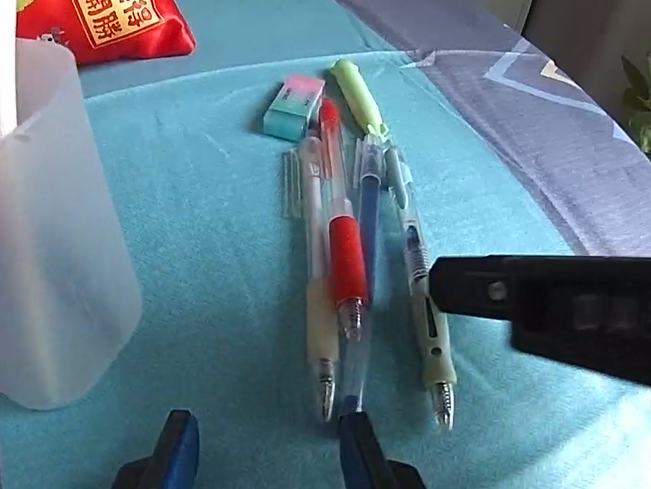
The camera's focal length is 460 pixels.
> Which one is more in the foreground, the red-grip pen seen at column 346, row 262 or the green highlighter seen at column 358, row 99?
red-grip pen
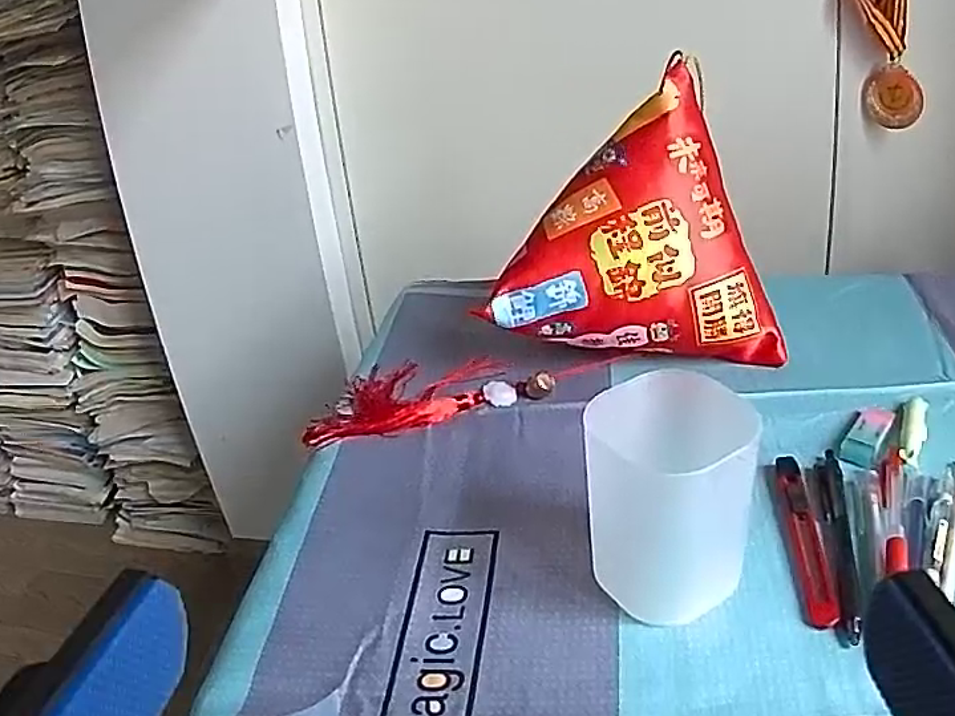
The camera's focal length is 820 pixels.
> Which one is more in the foreground, the medal seen at column 894, row 92 or the pale green correction tape seen at column 914, row 424?
pale green correction tape
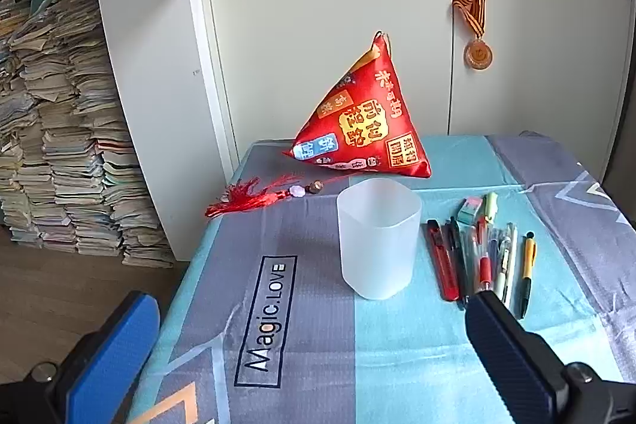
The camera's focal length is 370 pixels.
> Which one is more in the foreground, the red pyramid-shaped pouch seen at column 363, row 124 or the frosted white plastic cup seen at column 378, row 238?
frosted white plastic cup
